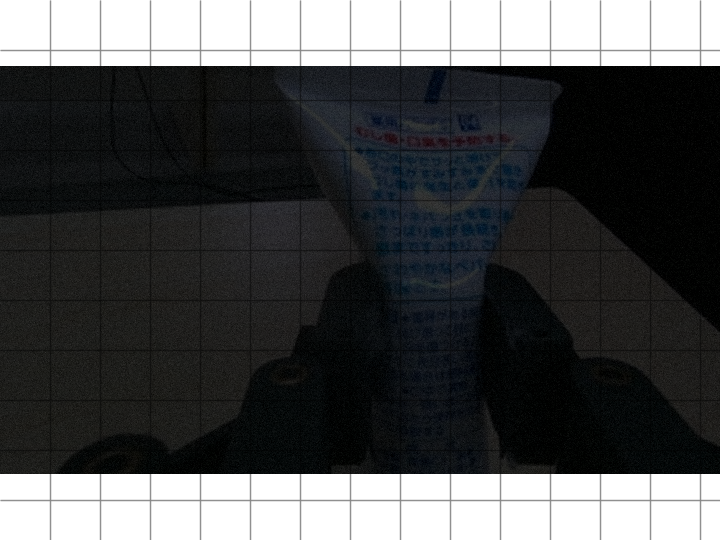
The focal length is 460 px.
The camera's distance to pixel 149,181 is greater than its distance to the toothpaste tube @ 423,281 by 130.4 centimetres.
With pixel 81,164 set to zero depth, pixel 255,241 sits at -89.9 centimetres.
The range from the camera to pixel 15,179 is 124.5 centimetres.
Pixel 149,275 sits 35.4 centimetres from the camera.
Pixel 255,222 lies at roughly 42.4 centimetres from the camera.
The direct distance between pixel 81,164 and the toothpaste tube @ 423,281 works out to 147.5 centimetres.
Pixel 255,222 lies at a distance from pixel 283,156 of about 123.2 centimetres.
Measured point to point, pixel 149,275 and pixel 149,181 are 116.7 centimetres apart.
